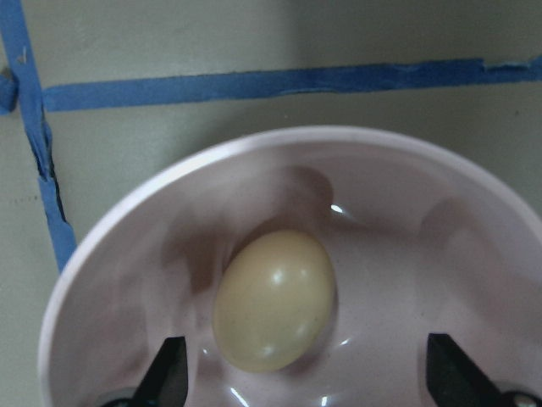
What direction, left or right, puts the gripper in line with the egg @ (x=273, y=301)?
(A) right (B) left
(B) left
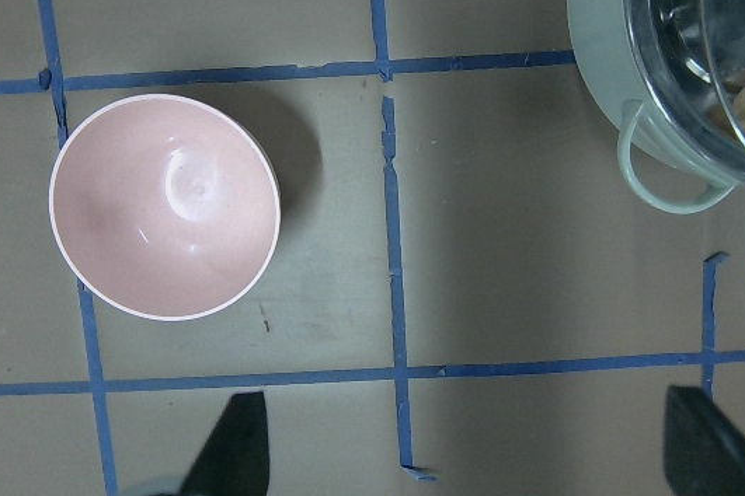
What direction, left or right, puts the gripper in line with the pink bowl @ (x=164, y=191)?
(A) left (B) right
(A) left
